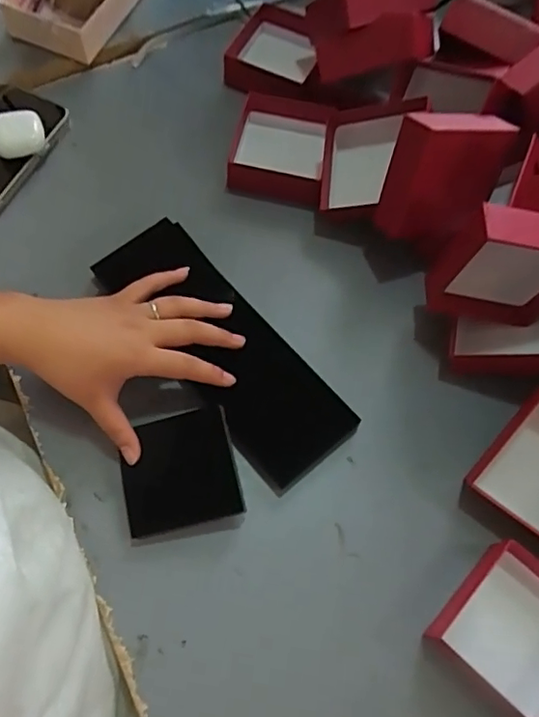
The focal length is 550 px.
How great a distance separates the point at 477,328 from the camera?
47.5cm

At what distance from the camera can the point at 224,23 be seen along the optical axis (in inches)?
24.85

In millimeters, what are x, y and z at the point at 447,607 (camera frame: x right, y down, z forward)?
(126, 178, 390)

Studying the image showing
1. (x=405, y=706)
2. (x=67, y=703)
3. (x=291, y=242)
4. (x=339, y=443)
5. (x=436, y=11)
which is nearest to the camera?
(x=67, y=703)

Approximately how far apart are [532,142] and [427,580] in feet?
1.16

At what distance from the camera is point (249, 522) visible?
40.6cm

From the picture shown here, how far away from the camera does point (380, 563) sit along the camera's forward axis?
15.91 inches

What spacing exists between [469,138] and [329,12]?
7.45 inches

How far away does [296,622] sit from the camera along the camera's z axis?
0.39m

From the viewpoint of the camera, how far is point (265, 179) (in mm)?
518

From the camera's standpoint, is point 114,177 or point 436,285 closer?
point 436,285

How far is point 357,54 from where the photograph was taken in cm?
54.6

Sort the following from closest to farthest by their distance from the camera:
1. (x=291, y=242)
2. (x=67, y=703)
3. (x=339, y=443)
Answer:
(x=67, y=703) → (x=339, y=443) → (x=291, y=242)

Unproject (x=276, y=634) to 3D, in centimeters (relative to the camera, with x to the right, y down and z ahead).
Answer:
(0.5, 19.8, 38.1)

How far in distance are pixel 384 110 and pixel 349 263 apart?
5.28 inches

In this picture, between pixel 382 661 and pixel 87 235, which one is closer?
pixel 382 661

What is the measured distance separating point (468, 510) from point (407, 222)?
9.52 inches

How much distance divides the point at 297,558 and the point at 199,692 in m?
0.11

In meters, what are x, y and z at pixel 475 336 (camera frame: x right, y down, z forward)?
(0.171, -0.017, 0.476)

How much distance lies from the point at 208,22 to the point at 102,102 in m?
0.15

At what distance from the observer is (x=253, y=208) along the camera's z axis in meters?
0.54

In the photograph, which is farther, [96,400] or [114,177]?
[114,177]

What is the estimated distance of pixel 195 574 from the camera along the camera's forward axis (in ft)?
1.28
